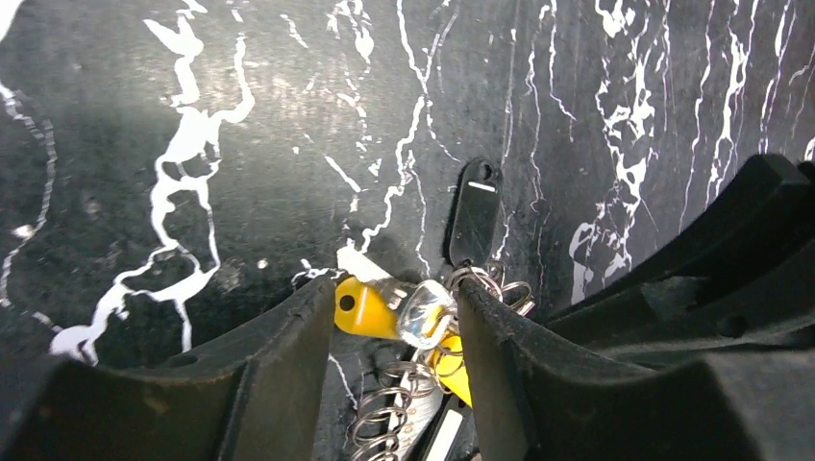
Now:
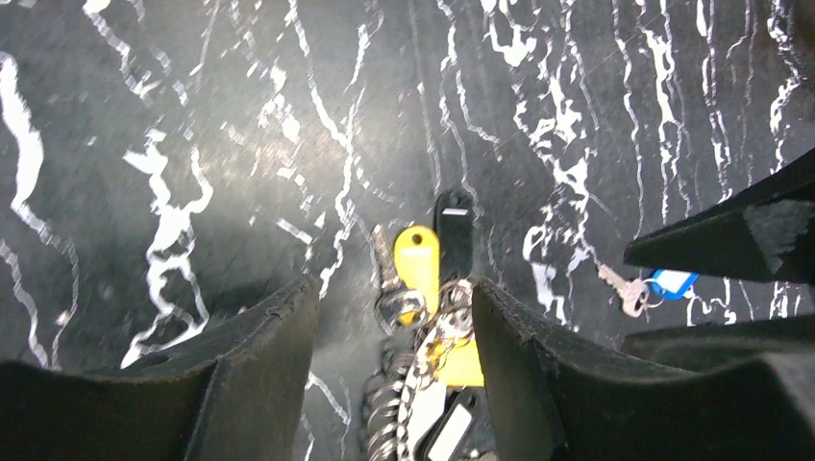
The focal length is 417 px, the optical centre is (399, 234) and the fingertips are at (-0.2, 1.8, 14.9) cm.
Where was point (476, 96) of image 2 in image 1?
[565, 60]
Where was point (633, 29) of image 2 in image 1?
[723, 28]
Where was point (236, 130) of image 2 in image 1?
[300, 24]
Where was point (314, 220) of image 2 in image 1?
[369, 164]
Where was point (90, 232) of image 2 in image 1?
[81, 118]
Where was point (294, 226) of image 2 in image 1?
[342, 168]
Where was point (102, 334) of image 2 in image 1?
[77, 261]
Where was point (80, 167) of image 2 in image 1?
[80, 20]
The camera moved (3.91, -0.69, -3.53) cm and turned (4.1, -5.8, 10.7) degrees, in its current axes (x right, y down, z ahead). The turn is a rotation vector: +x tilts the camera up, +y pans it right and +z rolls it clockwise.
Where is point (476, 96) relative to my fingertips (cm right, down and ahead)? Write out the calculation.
In image 1: (565, 60)
Lens distortion: small
Corrected for the turn = (565, 60) rotated by (-4.1, 5.8, -10.7) degrees = (576, 56)
Shift in x = 576 - 476 = 100 px
Pixels from centre = 576 - 399 = 177 px
Depth = (focal length * move right - pixels from centre * move ahead) / shift = (417 * 3.91 - 177 * (-3.53)) / 100 = (1630.47 - (-624.81)) / 100 = 2255.28 / 100 = 22.6 cm
Right of the camera = (x - centre x) * depth / focal length = (476 - 399) * 22.6 / 417 = 4.2 cm
Down from the camera = (y - centre y) * depth / focal length = (96 - 234) * 22.6 / 417 = -7.5 cm
Offset = (right, down, depth) - fingertips = (4.2, -7.5, 22.6) - (-0.2, 1.8, 14.9) = (4.4, -9.3, 7.7) cm
Would the fingertips close on that exact spot? no
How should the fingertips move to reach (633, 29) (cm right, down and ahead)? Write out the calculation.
In image 1: (723, 28)
Lens distortion: small
Corrected for the turn = (723, 28) rotated by (-4.1, 5.8, -10.7) degrees = (737, -13)
Shift in x = 737 - 633 = 104 px
Pixels from centre = 737 - 399 = 338 px
Depth = (focal length * move right - pixels from centre * move ahead) / shift = (417 * 3.91 - 338 * (-3.53)) / 104 = (1630.47 - (-1193.14)) / 104 = 2823.61 / 104 = 27.2 cm
Right of the camera: about 15.5 cm
Down from the camera: about -13.7 cm
Offset = (right, down, depth) - fingertips = (15.5, -13.7, 27.2) - (-0.2, 1.8, 14.9) = (15.7, -15.5, 12.3) cm
Would the fingertips close on that exact spot? no
